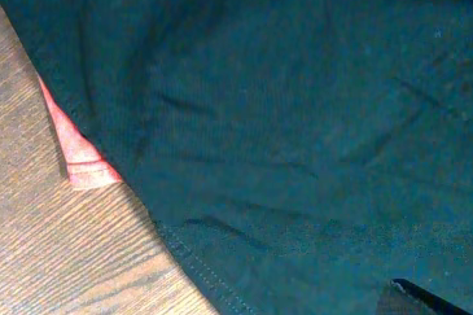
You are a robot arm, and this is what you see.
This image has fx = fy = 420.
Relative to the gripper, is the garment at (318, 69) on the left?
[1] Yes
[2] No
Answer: [2]
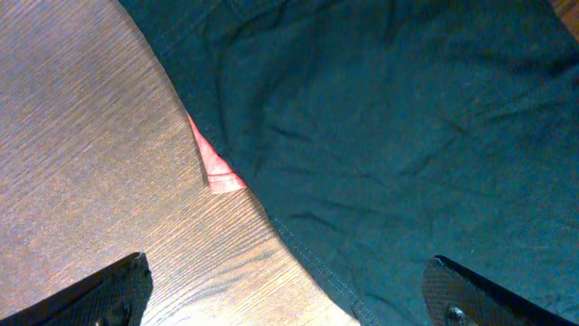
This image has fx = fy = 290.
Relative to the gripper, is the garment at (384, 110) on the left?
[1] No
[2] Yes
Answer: [1]
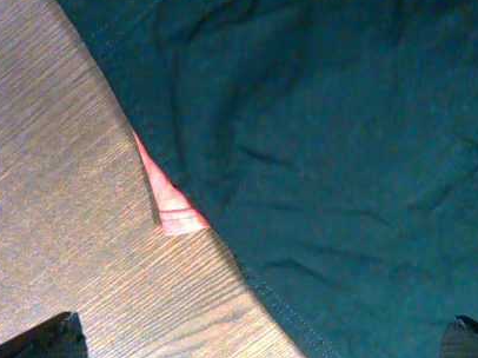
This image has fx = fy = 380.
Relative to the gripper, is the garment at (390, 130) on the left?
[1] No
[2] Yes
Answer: [1]
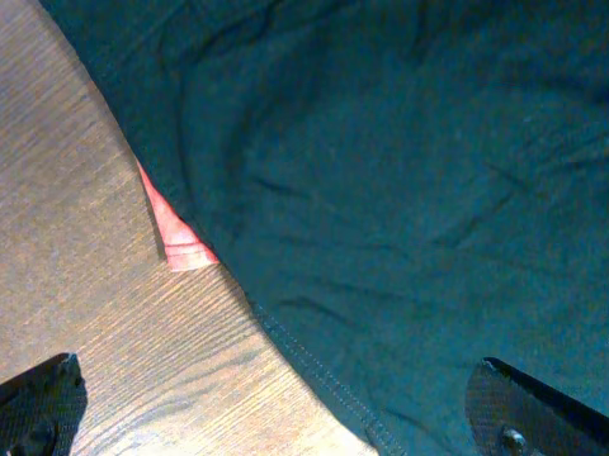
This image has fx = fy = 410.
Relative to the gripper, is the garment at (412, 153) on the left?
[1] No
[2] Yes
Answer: [1]
